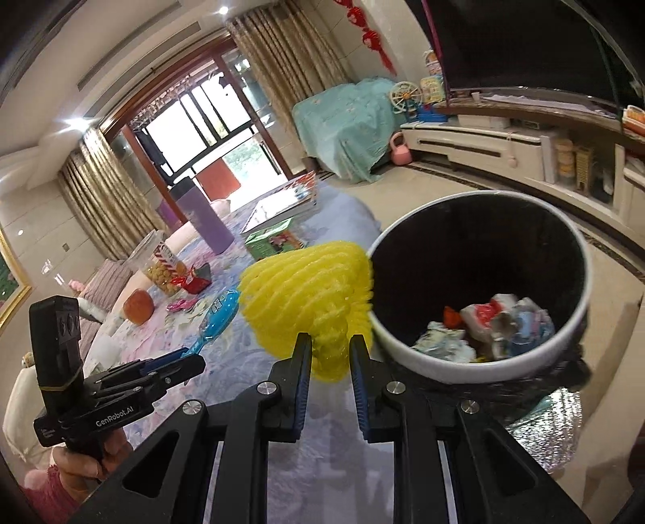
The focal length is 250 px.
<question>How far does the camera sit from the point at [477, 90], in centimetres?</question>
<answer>84.4 cm.</answer>
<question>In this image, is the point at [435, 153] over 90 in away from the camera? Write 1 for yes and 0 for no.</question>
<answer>0</answer>
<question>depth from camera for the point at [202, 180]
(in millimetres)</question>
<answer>3104 mm.</answer>
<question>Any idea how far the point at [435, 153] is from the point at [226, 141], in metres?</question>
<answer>2.945 m.</answer>
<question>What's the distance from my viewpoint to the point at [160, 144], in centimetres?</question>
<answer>264.4 cm.</answer>
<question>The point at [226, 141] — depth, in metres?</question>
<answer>3.010 m.</answer>
